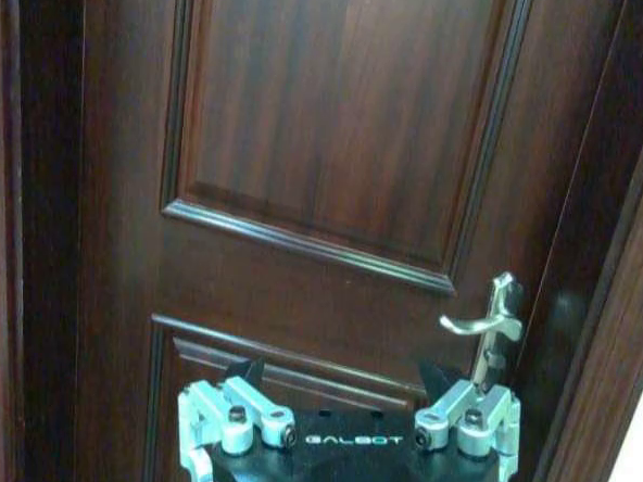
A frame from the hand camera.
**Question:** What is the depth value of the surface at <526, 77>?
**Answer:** 18.7 inches

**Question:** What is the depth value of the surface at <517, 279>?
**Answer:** 20.6 inches

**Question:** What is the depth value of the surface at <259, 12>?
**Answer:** 18.9 inches

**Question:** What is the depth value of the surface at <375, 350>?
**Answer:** 21.8 inches

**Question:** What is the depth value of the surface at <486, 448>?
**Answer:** 5.1 inches

